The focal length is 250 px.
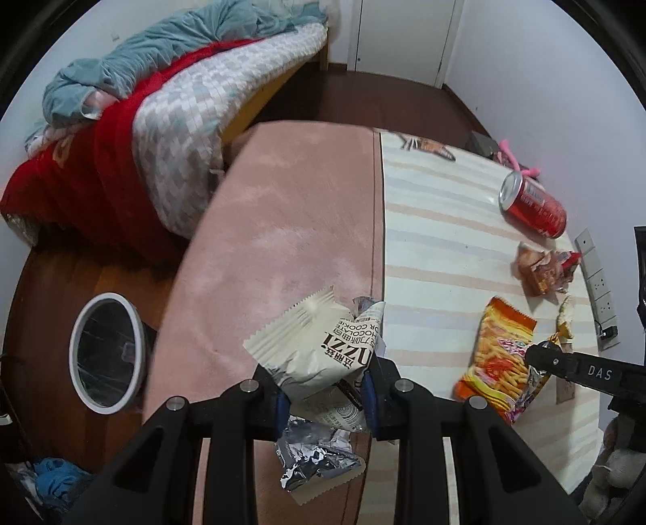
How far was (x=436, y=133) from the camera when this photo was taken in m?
1.219

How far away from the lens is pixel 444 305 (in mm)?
214

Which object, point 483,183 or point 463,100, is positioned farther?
point 463,100

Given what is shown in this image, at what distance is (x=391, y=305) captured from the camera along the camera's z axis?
0.213 m

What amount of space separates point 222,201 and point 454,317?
278 mm

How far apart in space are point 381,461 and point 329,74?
2.401 meters

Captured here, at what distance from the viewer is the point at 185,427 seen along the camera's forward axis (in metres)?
0.057

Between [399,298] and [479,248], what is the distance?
0.129 meters

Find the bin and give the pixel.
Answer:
(107, 355)

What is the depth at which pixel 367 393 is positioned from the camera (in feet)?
0.278

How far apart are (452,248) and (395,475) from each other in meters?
0.230

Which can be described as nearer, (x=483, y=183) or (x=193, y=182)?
(x=483, y=183)

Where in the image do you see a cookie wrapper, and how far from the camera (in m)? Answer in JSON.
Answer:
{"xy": [318, 343], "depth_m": 0.096}

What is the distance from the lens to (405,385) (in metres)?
0.079

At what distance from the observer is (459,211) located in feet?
0.902

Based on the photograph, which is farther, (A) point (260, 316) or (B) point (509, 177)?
(B) point (509, 177)

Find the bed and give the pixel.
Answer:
(120, 133)

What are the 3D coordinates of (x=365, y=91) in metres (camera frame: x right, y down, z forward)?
(0.311, -1.363, 1.471)

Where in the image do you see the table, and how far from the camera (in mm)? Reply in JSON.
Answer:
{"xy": [282, 225], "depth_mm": 249}

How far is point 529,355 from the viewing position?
0.160 m

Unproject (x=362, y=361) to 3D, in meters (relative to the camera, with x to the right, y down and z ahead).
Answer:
(0.015, 0.034, 0.092)
